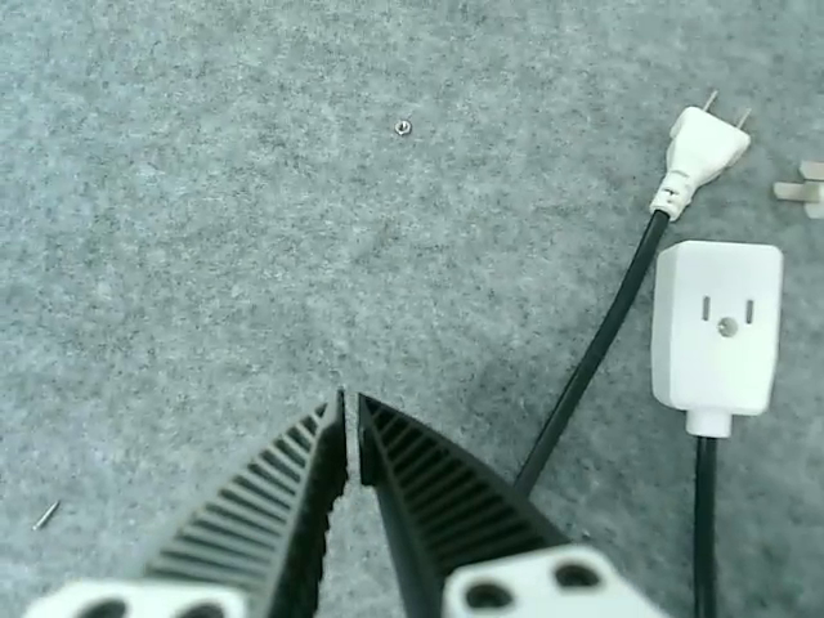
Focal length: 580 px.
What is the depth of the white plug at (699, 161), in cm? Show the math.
True span ≈ 1.9 cm
Edge pixels: (671, 142), (720, 175)
Span in the image = √((720 − 671)² + (175 − 142)²) = 59 px
Depth = focal length × true span ÷ span in the image = 580 × 1.9 ÷ 59 = 18.7 cm
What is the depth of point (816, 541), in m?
0.172
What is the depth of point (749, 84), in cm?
20.8
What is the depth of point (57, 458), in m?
0.186
